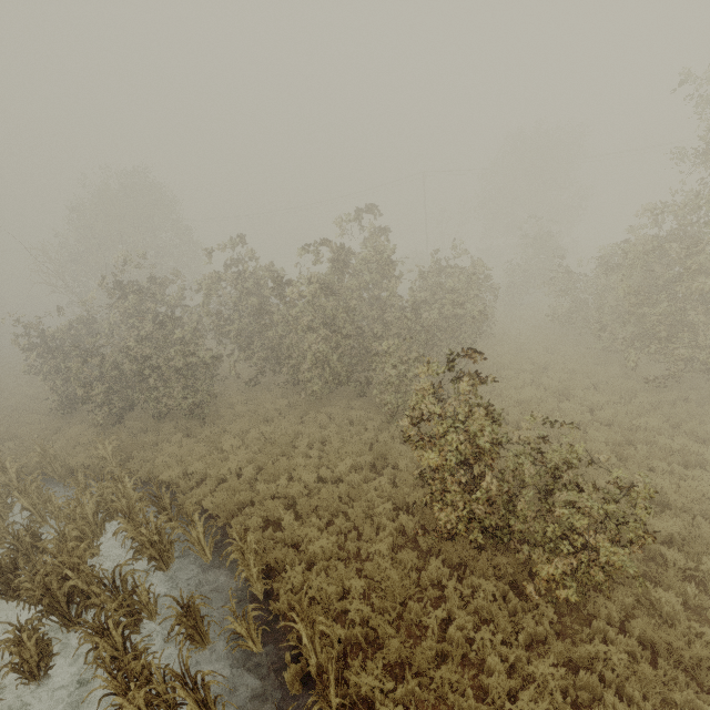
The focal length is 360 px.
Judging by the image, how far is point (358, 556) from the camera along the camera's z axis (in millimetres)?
8203

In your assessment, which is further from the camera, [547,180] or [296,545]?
[547,180]

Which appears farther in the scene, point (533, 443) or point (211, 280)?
point (211, 280)

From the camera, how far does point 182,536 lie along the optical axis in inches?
377

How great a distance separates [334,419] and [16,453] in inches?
520

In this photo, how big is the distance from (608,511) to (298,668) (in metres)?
5.77

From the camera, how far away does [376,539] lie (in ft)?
27.2

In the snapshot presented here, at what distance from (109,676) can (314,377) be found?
31.9ft

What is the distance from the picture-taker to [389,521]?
8.76 meters

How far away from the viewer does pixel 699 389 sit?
12.7 metres

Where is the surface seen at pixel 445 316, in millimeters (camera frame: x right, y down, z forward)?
(4011, -1698, 15750)

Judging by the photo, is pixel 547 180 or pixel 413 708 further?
pixel 547 180

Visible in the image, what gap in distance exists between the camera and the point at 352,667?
5.98 m

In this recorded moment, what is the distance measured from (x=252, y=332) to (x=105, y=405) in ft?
22.6

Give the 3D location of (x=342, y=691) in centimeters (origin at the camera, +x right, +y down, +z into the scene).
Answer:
(-20, 535, 564)

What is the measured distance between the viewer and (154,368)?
13.7m

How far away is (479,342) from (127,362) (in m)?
16.8

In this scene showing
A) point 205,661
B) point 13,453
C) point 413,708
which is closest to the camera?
point 413,708

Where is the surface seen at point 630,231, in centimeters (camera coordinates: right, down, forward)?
(1092, -490, 1406)

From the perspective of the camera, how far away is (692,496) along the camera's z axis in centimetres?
787

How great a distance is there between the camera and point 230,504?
381 inches

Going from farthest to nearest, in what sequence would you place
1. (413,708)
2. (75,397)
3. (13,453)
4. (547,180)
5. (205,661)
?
(547,180), (75,397), (13,453), (205,661), (413,708)

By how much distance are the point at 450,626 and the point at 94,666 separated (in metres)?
6.96
